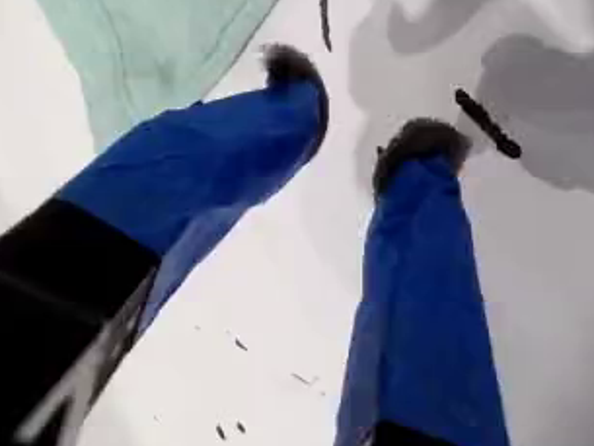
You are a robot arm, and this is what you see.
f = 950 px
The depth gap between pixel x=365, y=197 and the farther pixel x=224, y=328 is 0.046 metres.
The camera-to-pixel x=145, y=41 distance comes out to 0.236 metres.
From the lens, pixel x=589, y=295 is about 0.170 metres away.
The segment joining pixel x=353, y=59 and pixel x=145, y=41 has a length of 0.064 metres.
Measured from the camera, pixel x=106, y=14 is 0.243 metres away.
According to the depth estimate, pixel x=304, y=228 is 0.218 metres from the camera.
